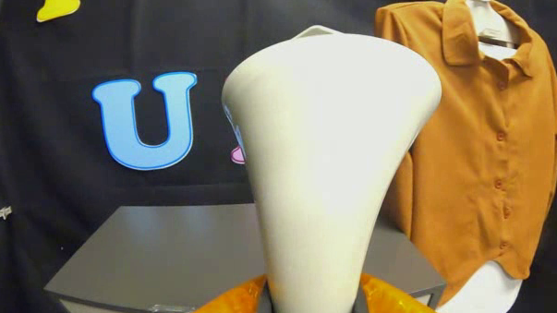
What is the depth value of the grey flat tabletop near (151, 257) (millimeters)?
407 millimeters
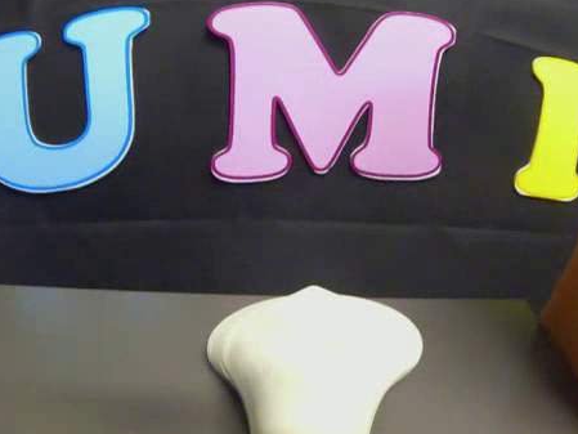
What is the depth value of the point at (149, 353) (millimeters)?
220 millimeters
